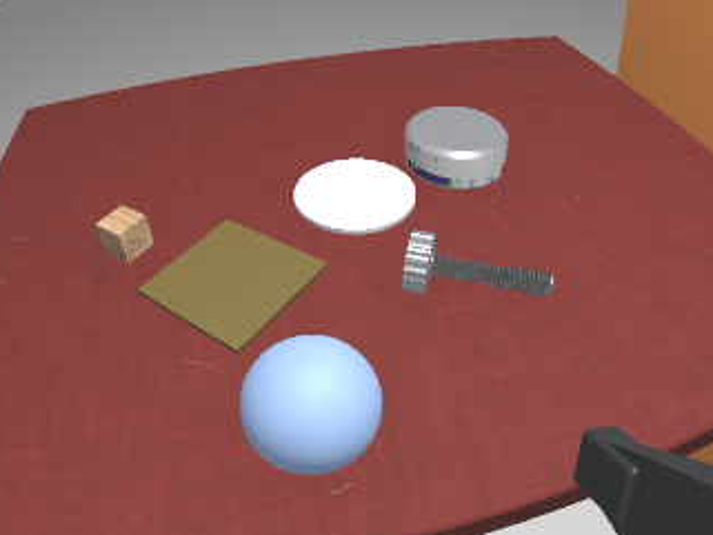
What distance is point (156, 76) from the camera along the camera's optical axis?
7.027 feet

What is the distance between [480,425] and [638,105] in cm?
45.0

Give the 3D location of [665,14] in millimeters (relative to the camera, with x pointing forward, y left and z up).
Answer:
(656, -437, 330)

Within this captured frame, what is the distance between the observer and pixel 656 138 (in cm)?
51.3

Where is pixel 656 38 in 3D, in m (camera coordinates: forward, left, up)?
(0.689, -0.435, 0.307)

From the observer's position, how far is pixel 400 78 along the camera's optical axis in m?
0.605

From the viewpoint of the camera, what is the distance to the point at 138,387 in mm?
306

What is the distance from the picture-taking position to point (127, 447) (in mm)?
276

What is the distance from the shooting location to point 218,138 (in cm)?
51.3

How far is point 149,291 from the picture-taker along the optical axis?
358mm

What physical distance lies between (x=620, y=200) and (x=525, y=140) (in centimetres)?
11.1

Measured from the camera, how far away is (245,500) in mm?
259

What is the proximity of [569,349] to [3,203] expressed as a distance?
47.3 centimetres

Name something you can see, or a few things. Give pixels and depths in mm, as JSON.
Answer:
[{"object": "block", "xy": [125, 234], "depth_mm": 371}, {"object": "tile", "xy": [232, 283], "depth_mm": 365}, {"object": "ball", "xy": [309, 405], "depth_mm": 230}, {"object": "can", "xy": [456, 147], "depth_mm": 428}, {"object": "bolt", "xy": [485, 274], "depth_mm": 343}, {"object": "coaster", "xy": [354, 196], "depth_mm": 435}]
